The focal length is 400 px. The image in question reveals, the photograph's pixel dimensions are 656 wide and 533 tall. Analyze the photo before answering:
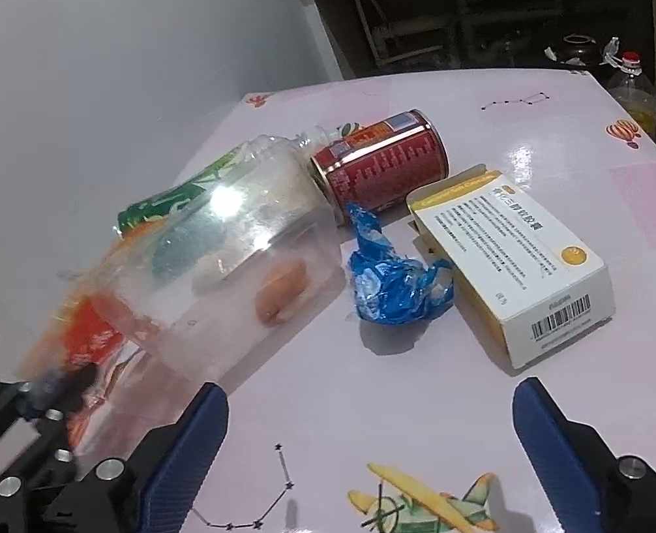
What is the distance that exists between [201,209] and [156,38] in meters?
0.52

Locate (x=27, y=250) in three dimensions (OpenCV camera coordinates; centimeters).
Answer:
(-34.5, -2.2, 36.4)

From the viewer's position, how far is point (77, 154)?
16.91 inches

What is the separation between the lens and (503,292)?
186 mm

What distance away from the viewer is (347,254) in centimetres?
30.0

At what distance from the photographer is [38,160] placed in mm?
376

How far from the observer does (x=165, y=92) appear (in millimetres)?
580

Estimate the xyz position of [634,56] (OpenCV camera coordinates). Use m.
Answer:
(0.751, -0.547, 0.683)

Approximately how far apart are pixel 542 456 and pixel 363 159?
236 mm

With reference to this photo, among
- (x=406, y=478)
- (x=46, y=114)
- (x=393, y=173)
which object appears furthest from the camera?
(x=46, y=114)

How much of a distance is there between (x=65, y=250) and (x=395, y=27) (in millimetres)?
1491

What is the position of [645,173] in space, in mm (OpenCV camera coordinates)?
(253, -79, 243)

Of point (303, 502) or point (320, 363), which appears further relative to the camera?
point (320, 363)

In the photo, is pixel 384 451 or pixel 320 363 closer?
pixel 384 451

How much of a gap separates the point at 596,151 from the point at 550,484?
0.32m

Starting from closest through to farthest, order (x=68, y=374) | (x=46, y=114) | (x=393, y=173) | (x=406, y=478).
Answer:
(x=406, y=478) → (x=68, y=374) → (x=393, y=173) → (x=46, y=114)

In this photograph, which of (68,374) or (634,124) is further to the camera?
(634,124)

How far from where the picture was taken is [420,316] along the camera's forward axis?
0.22 m

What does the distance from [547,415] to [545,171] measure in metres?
0.27

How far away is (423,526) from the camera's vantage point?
0.15m

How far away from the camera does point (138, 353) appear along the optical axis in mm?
307

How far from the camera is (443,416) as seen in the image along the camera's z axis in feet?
0.61

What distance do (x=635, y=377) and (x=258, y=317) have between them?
22.6 centimetres
